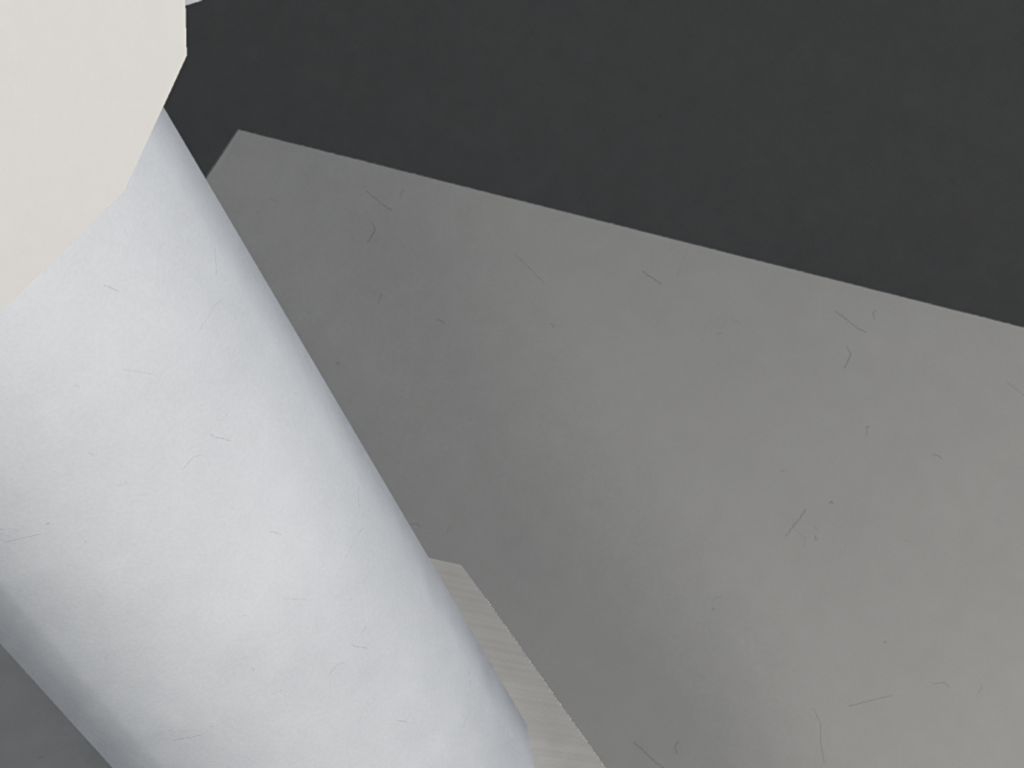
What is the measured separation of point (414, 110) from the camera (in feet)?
6.302

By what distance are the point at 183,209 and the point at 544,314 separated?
53.1cm

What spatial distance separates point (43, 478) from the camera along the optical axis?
452mm

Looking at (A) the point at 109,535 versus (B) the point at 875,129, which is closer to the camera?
(A) the point at 109,535

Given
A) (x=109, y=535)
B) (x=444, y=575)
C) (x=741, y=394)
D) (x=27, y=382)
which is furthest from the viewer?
(x=741, y=394)

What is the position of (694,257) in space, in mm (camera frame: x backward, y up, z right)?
(-987, 47, 67)

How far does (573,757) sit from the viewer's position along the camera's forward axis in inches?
25.96

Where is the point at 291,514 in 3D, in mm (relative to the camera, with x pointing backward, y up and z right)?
(-501, -24, -41)

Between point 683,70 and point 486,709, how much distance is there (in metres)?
1.347

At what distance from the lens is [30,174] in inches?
14.96

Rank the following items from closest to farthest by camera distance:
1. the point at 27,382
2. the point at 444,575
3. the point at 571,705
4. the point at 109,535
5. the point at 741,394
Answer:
the point at 27,382
the point at 109,535
the point at 444,575
the point at 571,705
the point at 741,394

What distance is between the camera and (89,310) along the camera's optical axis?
43.3cm

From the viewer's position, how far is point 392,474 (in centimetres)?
94.1

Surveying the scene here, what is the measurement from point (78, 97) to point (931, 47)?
1.577 meters

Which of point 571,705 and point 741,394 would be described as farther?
point 741,394

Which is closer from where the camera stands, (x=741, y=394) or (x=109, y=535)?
(x=109, y=535)

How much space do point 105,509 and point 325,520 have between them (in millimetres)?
61

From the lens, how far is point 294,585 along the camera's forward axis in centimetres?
51.2

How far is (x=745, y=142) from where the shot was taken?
1862 millimetres

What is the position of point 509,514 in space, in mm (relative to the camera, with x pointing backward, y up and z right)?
(-924, -45, -1)

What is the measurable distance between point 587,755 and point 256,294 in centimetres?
21.8

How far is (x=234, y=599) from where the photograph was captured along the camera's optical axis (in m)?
0.500

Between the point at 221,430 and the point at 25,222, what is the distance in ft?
0.312
